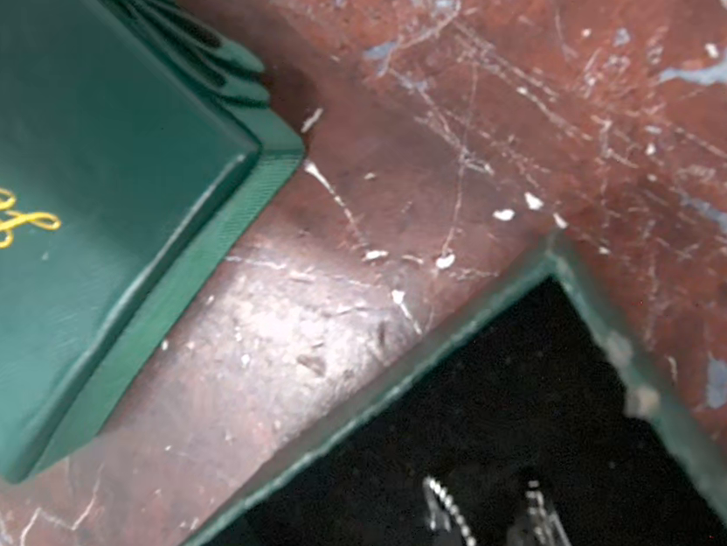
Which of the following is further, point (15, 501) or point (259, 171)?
point (15, 501)

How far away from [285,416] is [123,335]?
1.40 inches

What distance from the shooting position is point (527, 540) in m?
0.089

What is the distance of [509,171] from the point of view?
0.110 metres

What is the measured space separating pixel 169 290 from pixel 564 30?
3.46 inches

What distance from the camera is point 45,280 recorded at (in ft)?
0.404

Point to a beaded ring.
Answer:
(461,529)

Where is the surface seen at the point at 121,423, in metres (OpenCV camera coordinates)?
(-0.053, 0.031, 0.151)

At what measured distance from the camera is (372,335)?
4.95 inches

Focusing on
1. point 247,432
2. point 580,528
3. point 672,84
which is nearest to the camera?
point 672,84

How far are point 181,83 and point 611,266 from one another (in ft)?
0.272

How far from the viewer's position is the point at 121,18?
4.29 inches

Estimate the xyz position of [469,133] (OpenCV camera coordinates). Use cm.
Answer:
(2.1, -2.5, 11.1)

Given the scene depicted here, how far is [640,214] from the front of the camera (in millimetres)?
102

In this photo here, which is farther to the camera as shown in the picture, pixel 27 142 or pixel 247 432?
pixel 247 432

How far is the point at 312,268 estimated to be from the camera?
0.128 metres

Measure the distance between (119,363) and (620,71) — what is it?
111mm

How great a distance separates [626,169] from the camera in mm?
102
